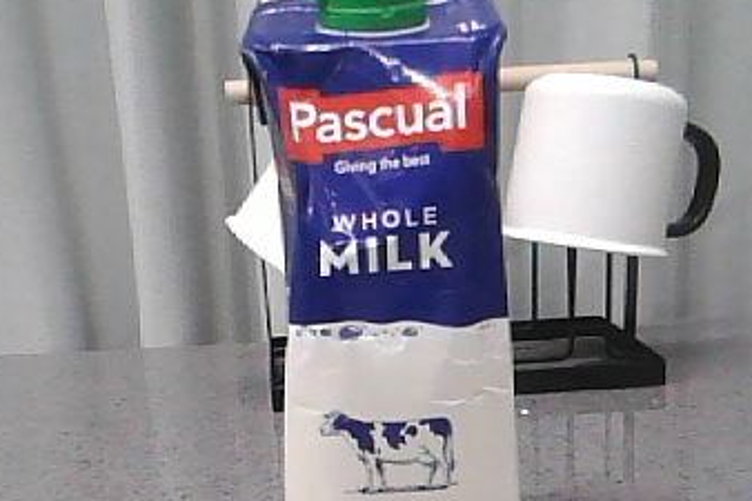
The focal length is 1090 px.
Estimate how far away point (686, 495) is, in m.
0.471
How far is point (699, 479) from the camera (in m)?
0.487
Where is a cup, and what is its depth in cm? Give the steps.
Pixel: (601, 136)
Opposite edges: (603, 251), (626, 79)
Size in pixels = √((626 − 603)² + (251 − 79)²) = 174 px
Physical size ≈ 8.7 cm
Distance from the camera = focal length × physical size / size in pixels = 1090 × 8.7 / 174 = 54.5 cm
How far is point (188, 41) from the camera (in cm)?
74.9
